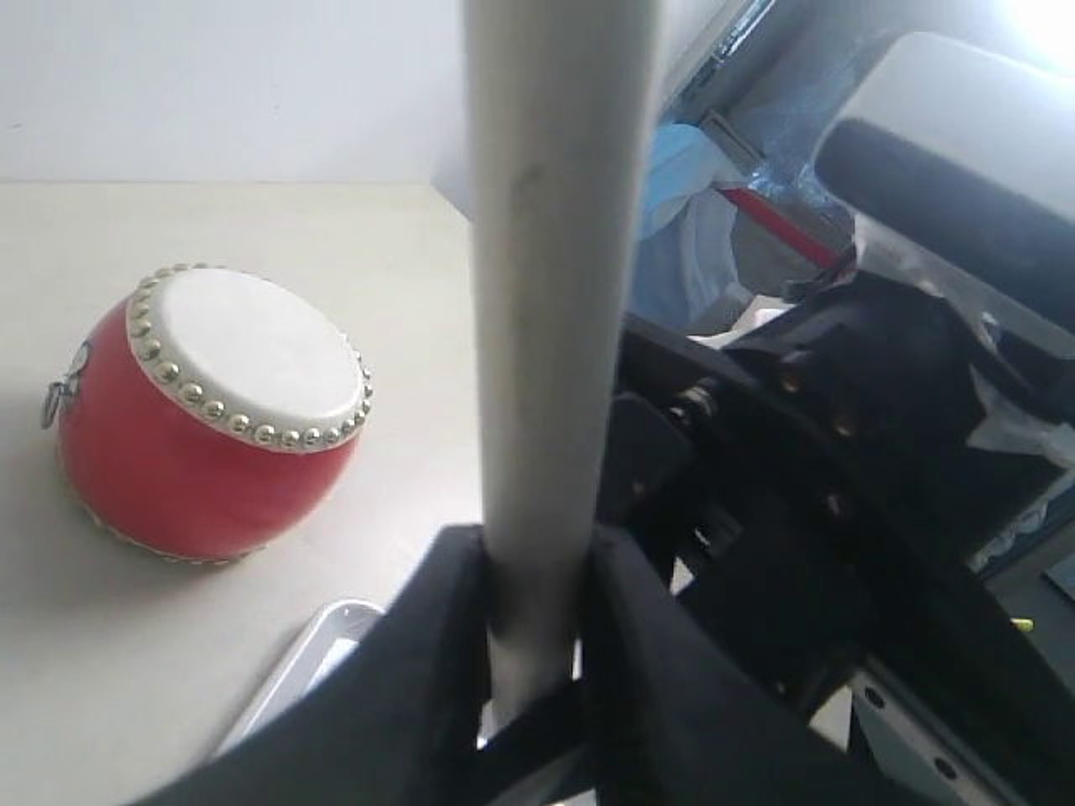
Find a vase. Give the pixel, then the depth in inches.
This image doesn't seem to have a vase in it.

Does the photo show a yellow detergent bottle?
No

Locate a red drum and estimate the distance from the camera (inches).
(204, 455), 14.3 in

